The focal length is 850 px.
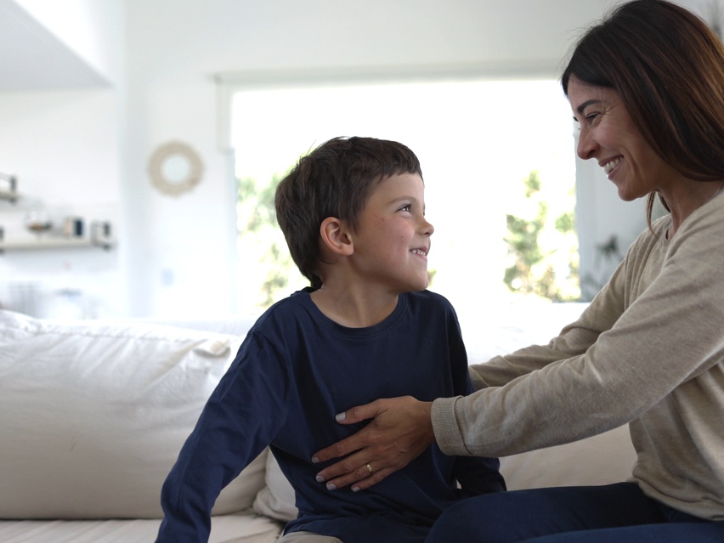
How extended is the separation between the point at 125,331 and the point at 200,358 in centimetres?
21

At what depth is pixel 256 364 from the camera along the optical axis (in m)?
1.26

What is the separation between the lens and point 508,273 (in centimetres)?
634

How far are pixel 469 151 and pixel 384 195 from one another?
16.0 ft

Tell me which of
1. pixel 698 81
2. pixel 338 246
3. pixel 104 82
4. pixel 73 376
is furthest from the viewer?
pixel 104 82

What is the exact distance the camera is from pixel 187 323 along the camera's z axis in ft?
6.89

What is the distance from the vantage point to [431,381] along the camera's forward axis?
4.53ft

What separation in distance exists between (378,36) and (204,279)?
2154 mm

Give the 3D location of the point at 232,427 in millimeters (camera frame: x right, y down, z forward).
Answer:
(-180, 217, 1195)

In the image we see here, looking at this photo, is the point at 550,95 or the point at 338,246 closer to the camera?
the point at 338,246

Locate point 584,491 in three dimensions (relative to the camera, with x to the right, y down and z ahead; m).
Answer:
(0.33, 0.33, 1.26)

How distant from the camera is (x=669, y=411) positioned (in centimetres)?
115

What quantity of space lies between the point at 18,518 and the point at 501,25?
520 cm

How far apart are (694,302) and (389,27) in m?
5.43

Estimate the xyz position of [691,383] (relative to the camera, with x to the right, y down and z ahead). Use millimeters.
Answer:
(422, 144, 1071)

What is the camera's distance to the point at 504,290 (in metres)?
6.32

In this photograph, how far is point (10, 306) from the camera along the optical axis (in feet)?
19.3

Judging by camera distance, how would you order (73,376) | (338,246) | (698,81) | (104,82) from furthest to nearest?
(104,82) → (73,376) → (338,246) → (698,81)

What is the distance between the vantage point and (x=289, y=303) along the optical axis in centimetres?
134

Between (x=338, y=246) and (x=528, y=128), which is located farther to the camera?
(x=528, y=128)

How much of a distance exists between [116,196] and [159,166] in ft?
1.40

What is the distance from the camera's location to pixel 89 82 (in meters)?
5.85

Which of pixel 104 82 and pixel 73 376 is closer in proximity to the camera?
pixel 73 376
